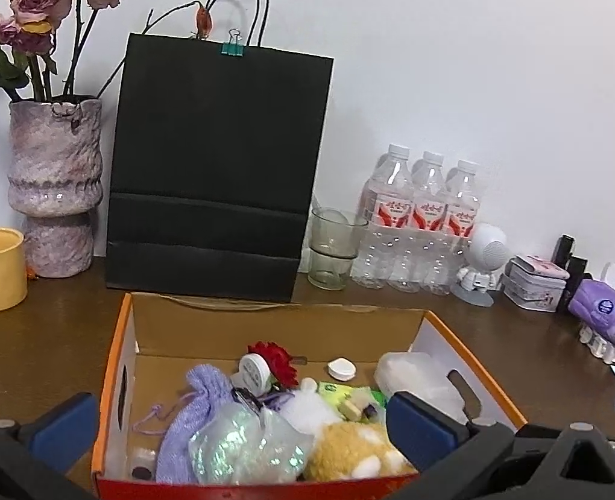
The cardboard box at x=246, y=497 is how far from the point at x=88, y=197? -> 44.5cm
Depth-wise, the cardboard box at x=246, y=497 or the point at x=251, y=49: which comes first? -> the cardboard box at x=246, y=497
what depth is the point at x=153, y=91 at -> 49.7cm
